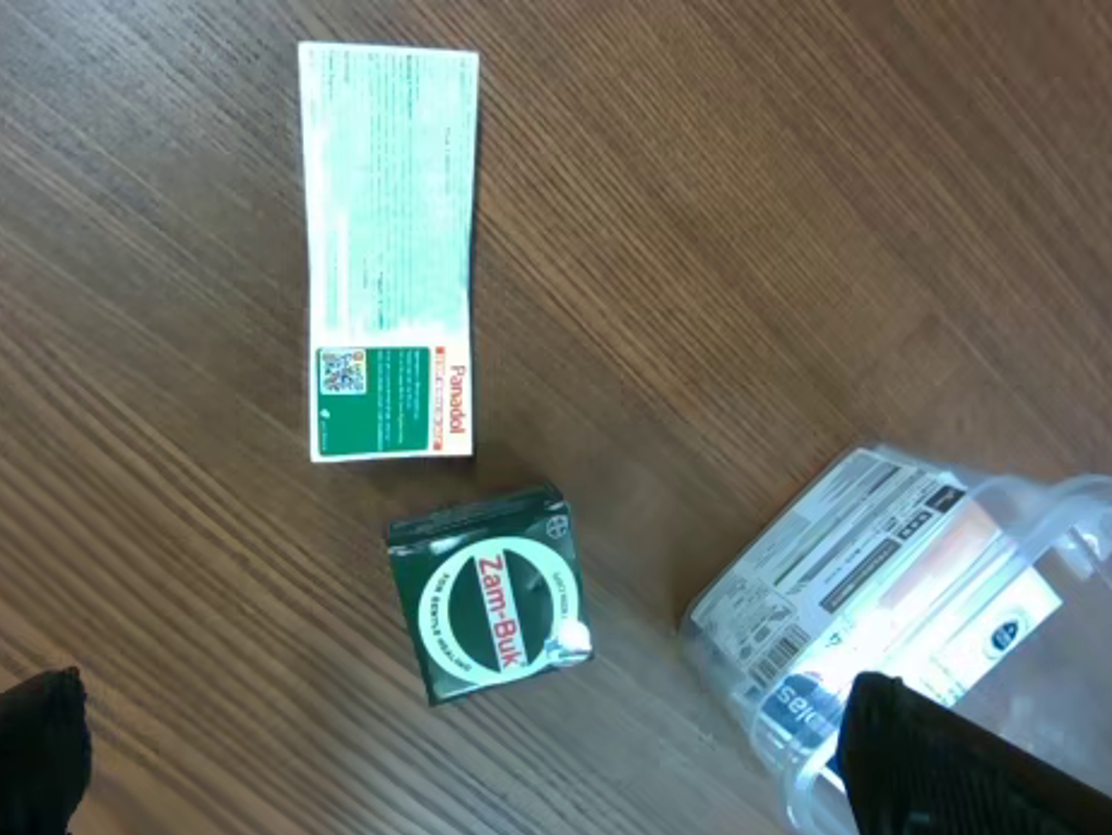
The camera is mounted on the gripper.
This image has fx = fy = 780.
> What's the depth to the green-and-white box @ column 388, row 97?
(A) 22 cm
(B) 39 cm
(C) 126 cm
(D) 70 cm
A
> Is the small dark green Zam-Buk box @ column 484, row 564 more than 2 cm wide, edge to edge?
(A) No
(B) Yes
B
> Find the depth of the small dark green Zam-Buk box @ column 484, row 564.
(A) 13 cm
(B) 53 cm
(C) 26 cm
C
